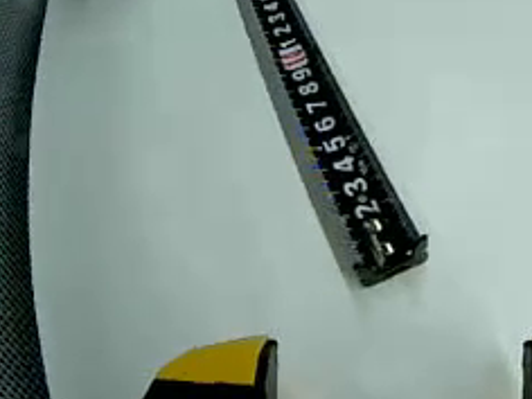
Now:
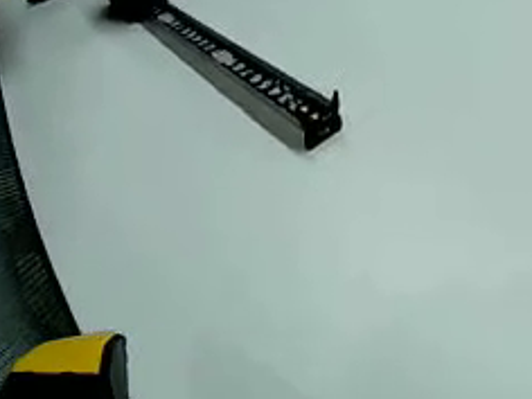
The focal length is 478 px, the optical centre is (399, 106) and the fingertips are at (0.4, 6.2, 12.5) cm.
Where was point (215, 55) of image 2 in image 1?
[283, 50]
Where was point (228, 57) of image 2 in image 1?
[300, 62]
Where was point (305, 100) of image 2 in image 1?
[383, 207]
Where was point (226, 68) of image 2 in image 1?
[291, 88]
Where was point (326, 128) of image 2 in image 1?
[401, 264]
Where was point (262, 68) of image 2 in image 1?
[338, 107]
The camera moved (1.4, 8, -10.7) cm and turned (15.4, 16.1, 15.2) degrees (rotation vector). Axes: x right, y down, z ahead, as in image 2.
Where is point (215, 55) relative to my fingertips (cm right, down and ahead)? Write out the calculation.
In image 1: (283, 50)
Lens distortion: large, but it has little effect on this depth
Without the rotation = (283, 50) rotated by (-15.4, -16.1, -15.2) degrees = (129, 237)
Disparity in y = 237 − 55 = 182 px
Pixels from centre = 237 − 106 = 131 px
Depth = (focal length × move down − pixels from centre × move ahead) ÷ disparity = (478 × 8 − 131 × (-10.7)) ÷ 182 = (3824 − (-1401.7)) ÷ 182 = 5225.7 ÷ 182 = 28.7 cm
Right of the camera ≈ -11.7 cm
Down from the camera ≈ -3.3 cm
From the fingertips = (right, down, depth) − fingertips = (-11.7, -3.3, 28.7) − (0.4, 6.2, 12.5) = (-12.1, -9.5, 16.2) cm
Between the fingers? no
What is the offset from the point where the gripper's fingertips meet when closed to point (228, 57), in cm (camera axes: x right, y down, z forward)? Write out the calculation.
In image 1: (300, 62)
Lens distortion: small
Without the rotation = (300, 62) rotated by (-15.4, -16.1, -15.2) degrees = (153, 244)
Disparity in y = 244 − 57 = 187 px
Pixels from centre = 244 − 106 = 138 px
Depth = (focal length × move down − pixels from centre × move ahead) ÷ disparity = (478 × 8 − 138 × (-10.7)) ÷ 187 = (3824 − (-1476.6)) ÷ 187 = 5300.6 ÷ 187 = 28.3 cm
Right of the camera ≈ -10.6 cm
Down from the camera ≈ -3.1 cm
From the fingertips = (right, down, depth) − fingertips = (-10.6, -3.1, 28.3) − (0.4, 6.2, 12.5) = (-11.0, -9.3, 15.8) cm
Between the fingers? no
